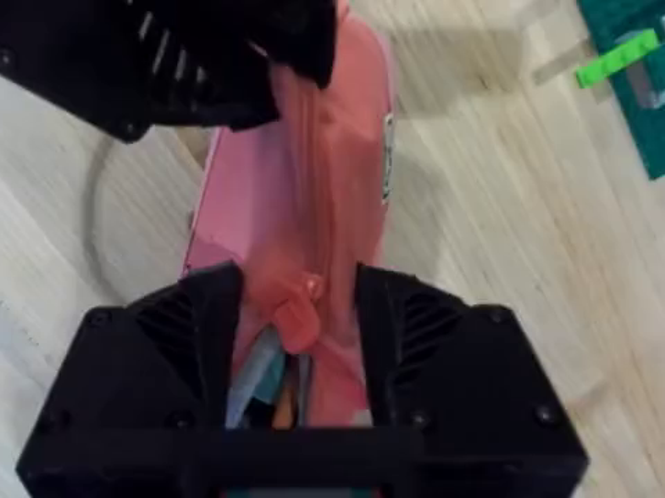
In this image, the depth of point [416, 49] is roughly 25 centimetres.
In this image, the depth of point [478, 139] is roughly 27 centimetres.
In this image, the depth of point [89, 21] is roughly 12 centimetres.
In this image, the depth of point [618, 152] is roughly 28 centimetres.
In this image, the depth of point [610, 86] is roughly 27 centimetres.
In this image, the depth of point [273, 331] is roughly 21 centimetres.
